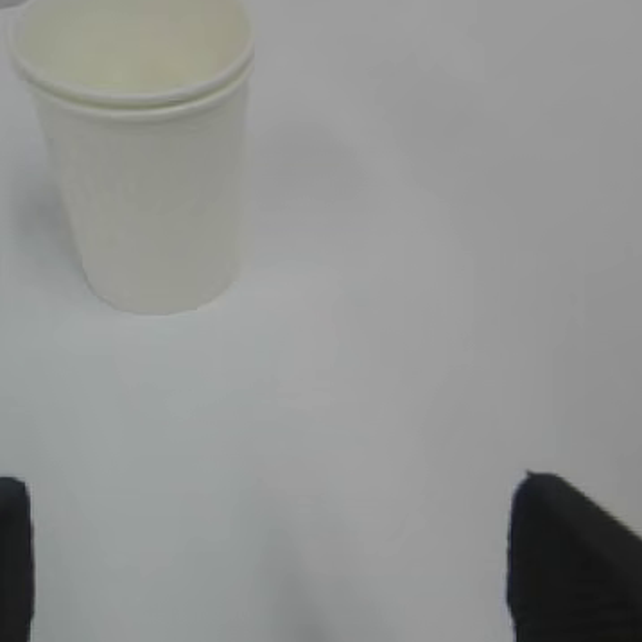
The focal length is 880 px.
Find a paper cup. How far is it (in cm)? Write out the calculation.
Pixel: (144, 144)
Opposite edges: (54, 170), (247, 105)
Span in pixels = √((247 - 54)² + (170 - 105)²) = 204 px
Actual span ≈ 5.8 cm
Depth = focal length · actual span / span in pixels = 880 · 5.8 / 204 = 25.0 cm
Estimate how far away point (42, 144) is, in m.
0.360
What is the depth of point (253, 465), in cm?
24.5
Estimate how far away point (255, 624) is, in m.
0.211
